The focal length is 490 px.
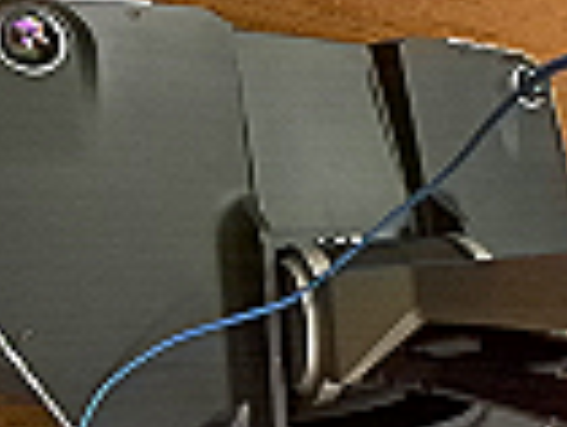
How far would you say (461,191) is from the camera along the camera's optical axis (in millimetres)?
529

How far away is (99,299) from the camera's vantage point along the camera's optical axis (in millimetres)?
385

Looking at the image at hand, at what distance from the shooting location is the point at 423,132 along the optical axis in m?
0.526

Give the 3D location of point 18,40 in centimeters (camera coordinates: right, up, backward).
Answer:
(-20.4, 13.4, -39.8)

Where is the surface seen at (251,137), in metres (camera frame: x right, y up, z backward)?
(-0.031, 0.074, -0.487)

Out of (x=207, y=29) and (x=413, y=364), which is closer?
(x=413, y=364)

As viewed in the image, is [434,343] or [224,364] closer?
[434,343]

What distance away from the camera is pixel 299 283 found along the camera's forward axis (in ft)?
1.165

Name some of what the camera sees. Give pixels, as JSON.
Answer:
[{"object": "thin blue cable", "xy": [407, 208]}]

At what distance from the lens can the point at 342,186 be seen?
20.08 inches

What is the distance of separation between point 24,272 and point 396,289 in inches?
10.69

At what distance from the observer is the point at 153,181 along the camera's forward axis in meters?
0.420

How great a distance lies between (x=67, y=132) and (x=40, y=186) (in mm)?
49

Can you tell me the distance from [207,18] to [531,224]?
42.6cm

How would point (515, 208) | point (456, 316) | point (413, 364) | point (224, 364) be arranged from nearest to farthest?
point (456, 316), point (413, 364), point (224, 364), point (515, 208)

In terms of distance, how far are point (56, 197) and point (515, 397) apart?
0.350m

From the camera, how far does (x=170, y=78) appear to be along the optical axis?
1.461 feet

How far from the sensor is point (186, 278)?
0.405 metres
